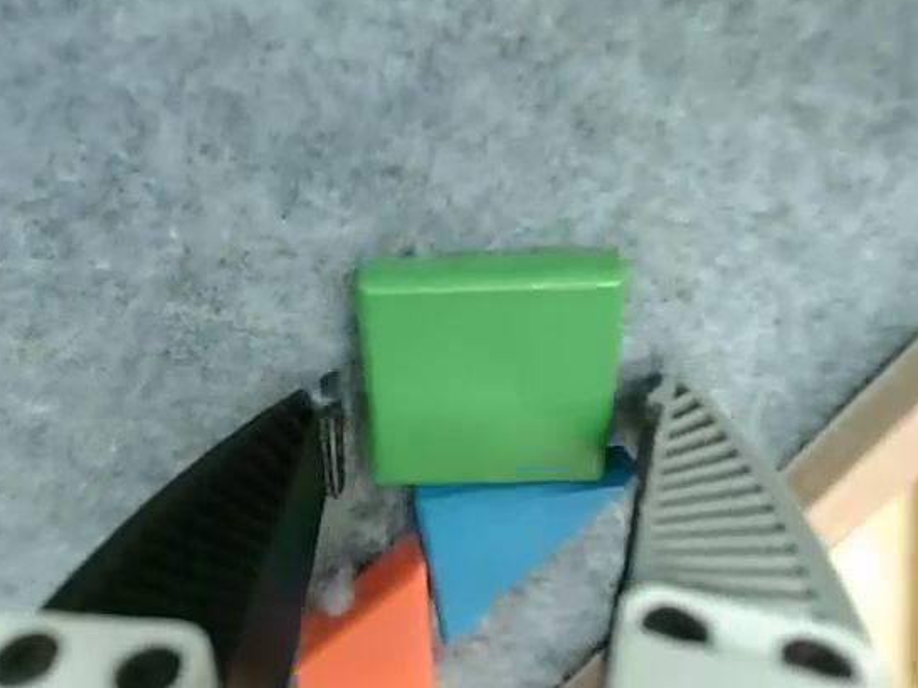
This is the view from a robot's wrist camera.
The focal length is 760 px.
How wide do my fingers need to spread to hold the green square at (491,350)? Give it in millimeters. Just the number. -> 34
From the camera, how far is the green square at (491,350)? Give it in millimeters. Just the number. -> 103
